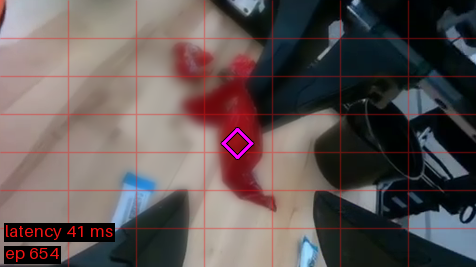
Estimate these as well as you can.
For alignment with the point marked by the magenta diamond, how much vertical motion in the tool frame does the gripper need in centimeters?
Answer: It's 1.6 cm up.
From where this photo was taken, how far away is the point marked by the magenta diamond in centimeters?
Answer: Somewhere near 12.3 cm.
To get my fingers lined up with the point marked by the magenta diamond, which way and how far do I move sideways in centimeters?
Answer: Something like 0.5 cm left.
